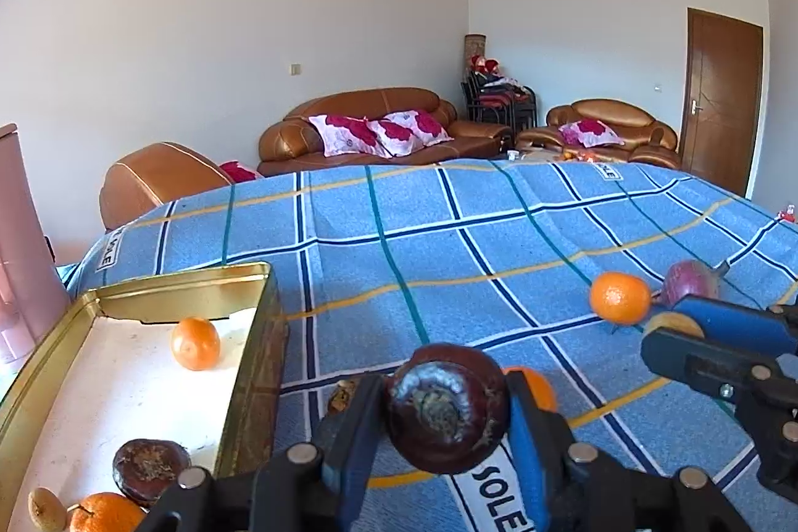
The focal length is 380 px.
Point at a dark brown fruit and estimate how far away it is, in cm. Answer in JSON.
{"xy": [448, 408], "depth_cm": 10.0}
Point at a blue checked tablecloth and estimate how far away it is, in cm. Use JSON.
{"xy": [453, 247], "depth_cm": 34.9}
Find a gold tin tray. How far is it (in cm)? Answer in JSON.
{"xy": [256, 334], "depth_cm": 18.3}
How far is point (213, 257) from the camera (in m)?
0.307
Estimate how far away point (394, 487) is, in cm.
15.6
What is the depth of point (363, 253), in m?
0.331
